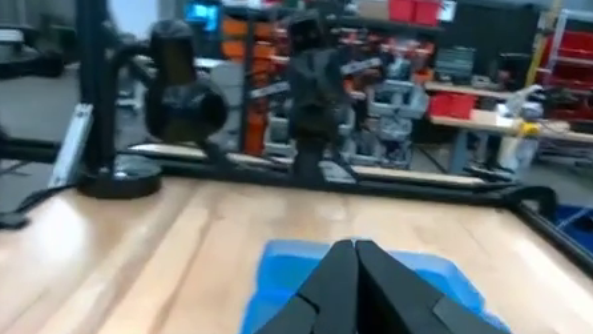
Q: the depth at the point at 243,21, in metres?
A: Approximately 2.54 m
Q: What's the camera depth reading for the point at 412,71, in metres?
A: Approximately 2.15 m
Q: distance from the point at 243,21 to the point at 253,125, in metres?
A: Approximately 0.61 m
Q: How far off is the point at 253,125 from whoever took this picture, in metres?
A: Approximately 2.51 m
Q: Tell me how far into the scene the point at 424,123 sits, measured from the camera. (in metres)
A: Approximately 2.39 m
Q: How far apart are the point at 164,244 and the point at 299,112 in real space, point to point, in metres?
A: Approximately 0.31 m
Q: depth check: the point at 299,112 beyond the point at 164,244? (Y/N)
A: Y
